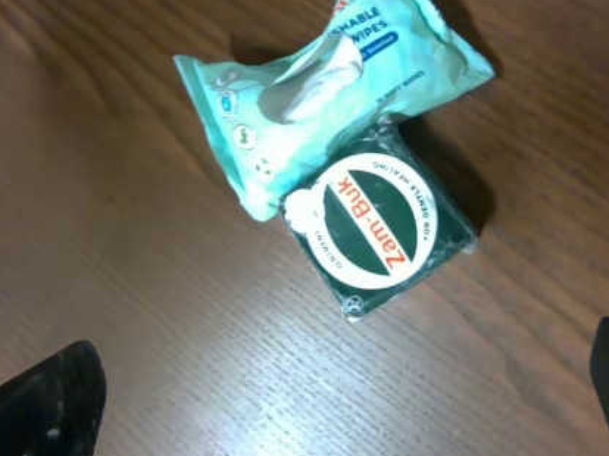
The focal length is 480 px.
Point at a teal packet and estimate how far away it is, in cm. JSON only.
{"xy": [387, 63], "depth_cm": 18.3}
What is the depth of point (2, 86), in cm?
28.3
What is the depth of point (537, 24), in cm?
20.3
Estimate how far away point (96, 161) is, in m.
0.263
